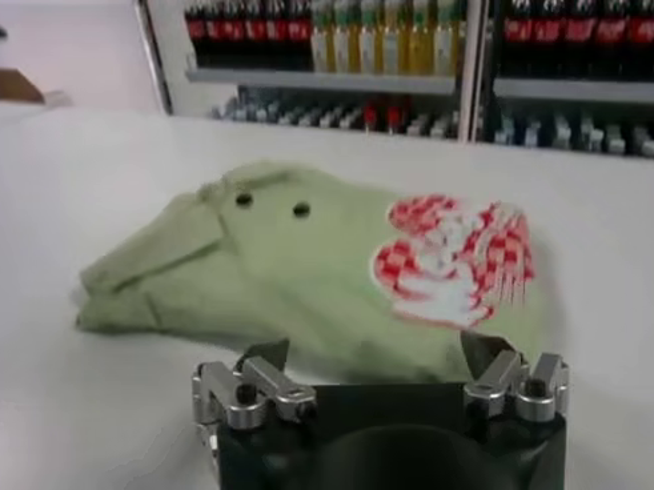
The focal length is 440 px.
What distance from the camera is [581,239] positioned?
354mm

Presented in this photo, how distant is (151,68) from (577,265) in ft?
4.789

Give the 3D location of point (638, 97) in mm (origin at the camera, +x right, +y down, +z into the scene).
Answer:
(760, -359, 1009)

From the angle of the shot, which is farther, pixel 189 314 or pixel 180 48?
pixel 180 48

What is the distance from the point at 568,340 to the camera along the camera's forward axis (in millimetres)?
262

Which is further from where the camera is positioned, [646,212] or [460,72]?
[460,72]

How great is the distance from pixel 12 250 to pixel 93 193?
0.372ft

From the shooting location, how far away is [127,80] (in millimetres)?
2363

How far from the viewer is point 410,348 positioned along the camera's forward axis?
259 millimetres

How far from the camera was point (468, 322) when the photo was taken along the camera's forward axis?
0.878 feet

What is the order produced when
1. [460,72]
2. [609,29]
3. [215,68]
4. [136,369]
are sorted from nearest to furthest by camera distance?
[136,369] < [609,29] < [460,72] < [215,68]

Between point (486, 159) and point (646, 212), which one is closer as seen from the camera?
point (646, 212)

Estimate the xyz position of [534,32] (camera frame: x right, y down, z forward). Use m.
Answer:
(0.518, -0.529, 1.058)

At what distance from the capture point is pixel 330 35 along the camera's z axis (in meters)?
1.266

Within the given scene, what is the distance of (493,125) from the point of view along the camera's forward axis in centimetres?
129.8

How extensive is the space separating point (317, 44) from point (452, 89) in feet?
1.357

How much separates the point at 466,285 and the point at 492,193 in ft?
0.584

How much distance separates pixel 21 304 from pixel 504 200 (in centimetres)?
41.4

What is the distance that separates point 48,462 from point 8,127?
27.89 inches

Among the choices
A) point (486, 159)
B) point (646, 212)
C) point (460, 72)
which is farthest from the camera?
point (460, 72)

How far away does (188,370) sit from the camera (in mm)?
271

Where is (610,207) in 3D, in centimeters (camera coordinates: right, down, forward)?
(26.8, -3.6, 39.4)

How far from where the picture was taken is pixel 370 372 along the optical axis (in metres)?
0.268
